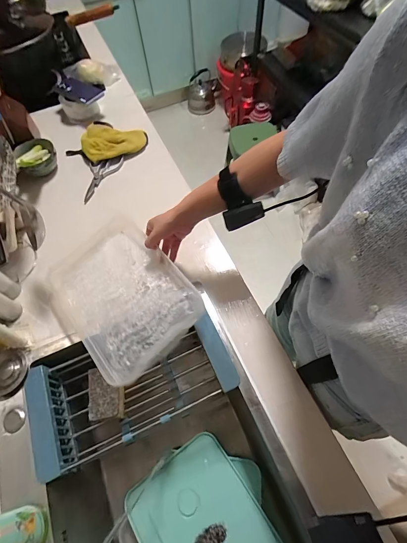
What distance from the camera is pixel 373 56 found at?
23.7 centimetres

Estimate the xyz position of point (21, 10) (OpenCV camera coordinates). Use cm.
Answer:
(-64.8, -93.0, 104.0)

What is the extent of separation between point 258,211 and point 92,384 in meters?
0.478

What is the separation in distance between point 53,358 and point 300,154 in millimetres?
572

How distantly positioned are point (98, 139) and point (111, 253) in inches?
16.16

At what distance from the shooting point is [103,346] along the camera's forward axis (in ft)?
1.816

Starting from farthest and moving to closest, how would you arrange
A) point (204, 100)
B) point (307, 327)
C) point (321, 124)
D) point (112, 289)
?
point (204, 100) > point (112, 289) > point (307, 327) > point (321, 124)

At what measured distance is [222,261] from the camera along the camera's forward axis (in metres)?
0.799

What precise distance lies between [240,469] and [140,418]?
22.6 centimetres

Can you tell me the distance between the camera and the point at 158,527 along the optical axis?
55.1 cm

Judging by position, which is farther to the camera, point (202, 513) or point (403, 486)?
point (403, 486)

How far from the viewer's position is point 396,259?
229 millimetres

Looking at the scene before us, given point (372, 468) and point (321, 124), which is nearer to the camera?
point (321, 124)

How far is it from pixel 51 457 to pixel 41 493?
0.049m

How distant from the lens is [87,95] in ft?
3.032

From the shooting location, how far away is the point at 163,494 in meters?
0.577

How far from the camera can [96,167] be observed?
32.23 inches

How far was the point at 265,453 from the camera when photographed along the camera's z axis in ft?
1.814

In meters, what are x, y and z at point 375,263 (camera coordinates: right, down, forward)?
(0.143, -0.006, 0.244)

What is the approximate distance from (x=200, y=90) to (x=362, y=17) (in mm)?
1444

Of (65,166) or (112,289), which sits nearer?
(112,289)

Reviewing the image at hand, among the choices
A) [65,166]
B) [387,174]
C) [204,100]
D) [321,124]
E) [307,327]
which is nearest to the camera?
[387,174]

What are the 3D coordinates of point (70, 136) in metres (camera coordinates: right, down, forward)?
(-0.456, -0.462, 1.001)
